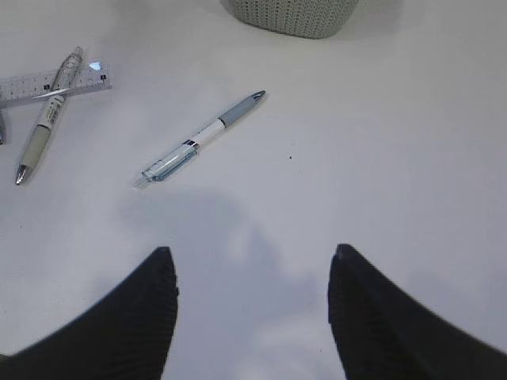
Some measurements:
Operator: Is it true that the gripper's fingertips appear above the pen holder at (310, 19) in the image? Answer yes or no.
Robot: No.
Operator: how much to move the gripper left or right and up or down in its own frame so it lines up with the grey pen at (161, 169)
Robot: 7.2 cm to the left and 5.8 cm down.
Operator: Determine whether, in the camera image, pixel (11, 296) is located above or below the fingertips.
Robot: Below.
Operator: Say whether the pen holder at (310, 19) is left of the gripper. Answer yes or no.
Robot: No.
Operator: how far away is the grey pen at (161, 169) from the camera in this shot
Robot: ~32.7 cm.
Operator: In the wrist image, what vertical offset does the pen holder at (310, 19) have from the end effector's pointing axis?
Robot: 5.4 cm up.
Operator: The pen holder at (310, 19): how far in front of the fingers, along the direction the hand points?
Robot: ~30.7 cm.
